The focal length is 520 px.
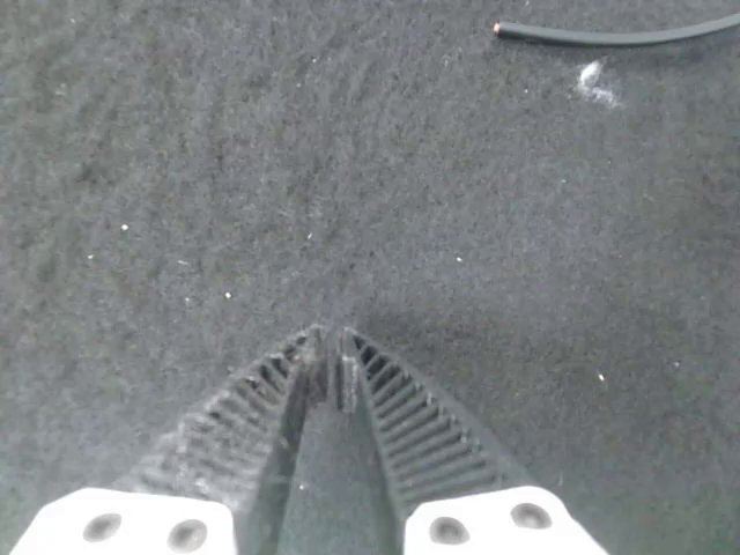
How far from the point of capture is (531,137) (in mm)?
138

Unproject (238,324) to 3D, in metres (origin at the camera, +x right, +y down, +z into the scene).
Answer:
(-0.033, 0.014, 0.137)

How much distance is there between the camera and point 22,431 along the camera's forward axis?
0.138 metres

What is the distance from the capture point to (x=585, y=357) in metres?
0.135

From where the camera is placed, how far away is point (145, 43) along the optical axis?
14.2 cm

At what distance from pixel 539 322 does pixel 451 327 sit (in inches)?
0.92

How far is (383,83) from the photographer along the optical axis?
141 millimetres

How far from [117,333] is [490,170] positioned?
10.7 centimetres

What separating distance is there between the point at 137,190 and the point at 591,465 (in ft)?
0.451

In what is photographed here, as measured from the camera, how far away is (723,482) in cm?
13.2

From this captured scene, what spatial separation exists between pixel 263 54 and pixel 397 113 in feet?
0.130

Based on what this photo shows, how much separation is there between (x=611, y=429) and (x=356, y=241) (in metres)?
0.080

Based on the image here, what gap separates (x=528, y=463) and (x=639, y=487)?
28mm

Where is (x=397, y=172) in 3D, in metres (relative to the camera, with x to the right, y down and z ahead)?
(0.009, -0.026, 0.140)

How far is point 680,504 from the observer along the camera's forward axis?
0.431 ft

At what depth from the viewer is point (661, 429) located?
13.3cm

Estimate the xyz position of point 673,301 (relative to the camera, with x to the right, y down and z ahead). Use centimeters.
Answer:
(8.0, 0.8, 13.6)

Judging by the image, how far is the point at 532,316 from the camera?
138 mm
